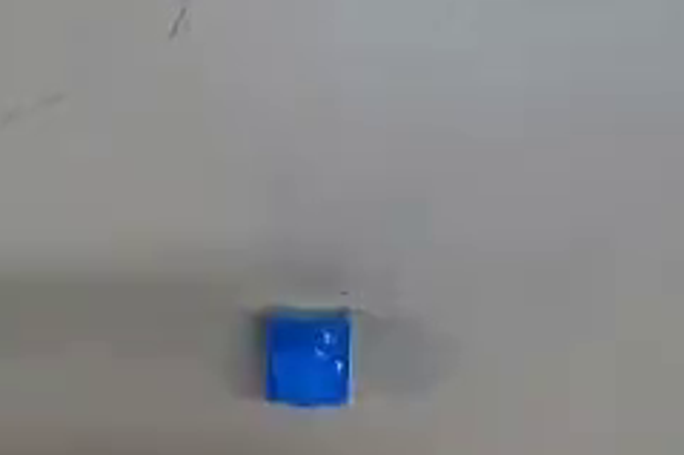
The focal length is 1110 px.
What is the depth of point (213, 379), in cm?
44.8
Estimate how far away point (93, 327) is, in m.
0.446
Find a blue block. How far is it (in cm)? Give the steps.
Pixel: (304, 339)
Opposite edges: (307, 310), (307, 404)
Apparent span = 404 − 310 = 94 px
Physical span ≈ 3.6 cm
Distance from the camera = focal length × physical span ÷ apparent span = 1110 × 3.6 ÷ 94 = 42.5 cm
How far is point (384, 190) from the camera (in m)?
0.436
